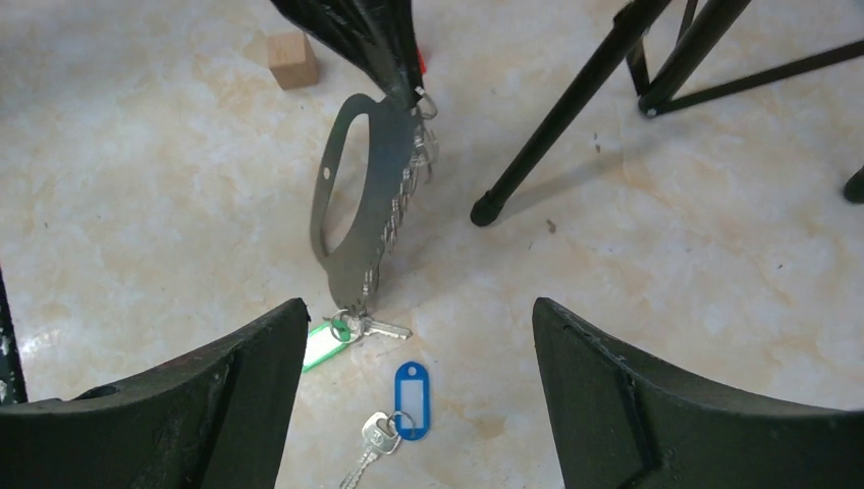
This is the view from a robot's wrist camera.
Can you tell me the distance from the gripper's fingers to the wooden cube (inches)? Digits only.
10.4
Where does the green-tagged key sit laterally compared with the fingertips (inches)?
2.8 to the left
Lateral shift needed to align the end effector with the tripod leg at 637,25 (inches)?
3.6 to the right
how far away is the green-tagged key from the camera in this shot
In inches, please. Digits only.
11.9
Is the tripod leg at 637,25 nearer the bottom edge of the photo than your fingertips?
no
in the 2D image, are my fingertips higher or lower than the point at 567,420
higher
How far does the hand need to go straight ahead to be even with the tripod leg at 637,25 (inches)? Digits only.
4.4
